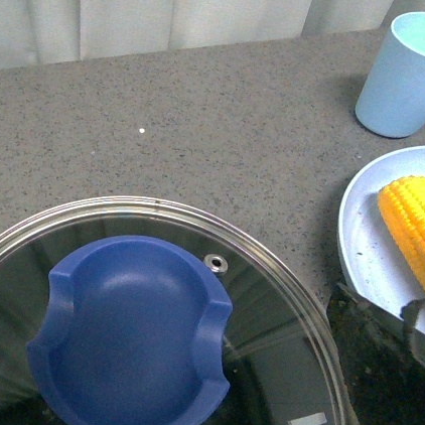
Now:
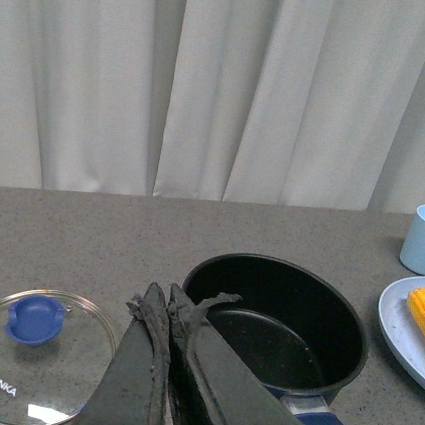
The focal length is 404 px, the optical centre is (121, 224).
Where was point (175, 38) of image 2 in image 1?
out of view
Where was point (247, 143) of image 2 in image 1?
out of view
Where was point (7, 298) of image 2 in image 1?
out of view
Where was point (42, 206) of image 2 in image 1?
out of view
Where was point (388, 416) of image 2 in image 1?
out of view
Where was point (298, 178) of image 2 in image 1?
out of view
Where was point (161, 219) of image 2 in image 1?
out of view
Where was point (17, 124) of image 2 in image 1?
out of view
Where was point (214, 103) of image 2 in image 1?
out of view
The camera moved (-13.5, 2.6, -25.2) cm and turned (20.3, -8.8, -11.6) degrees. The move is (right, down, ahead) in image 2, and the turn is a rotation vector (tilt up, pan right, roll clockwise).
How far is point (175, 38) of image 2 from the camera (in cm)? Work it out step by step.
Same point in image 1: out of view, so can't triangulate
Depth ≈ 58.1 cm
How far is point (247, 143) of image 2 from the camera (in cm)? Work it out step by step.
Same point in image 1: out of view, so can't triangulate
Depth ≈ 64.4 cm
